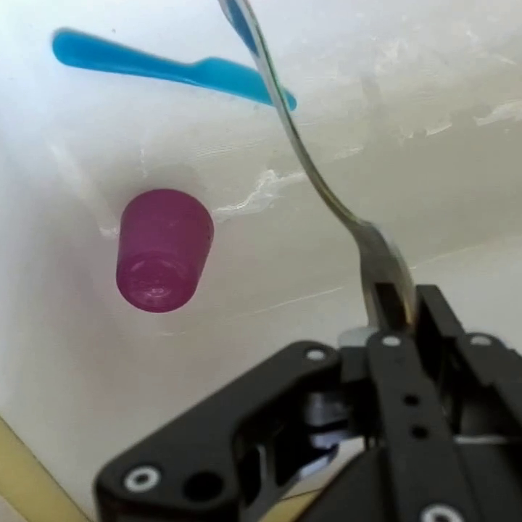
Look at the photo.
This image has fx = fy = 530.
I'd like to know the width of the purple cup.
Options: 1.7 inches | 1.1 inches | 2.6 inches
2.6 inches
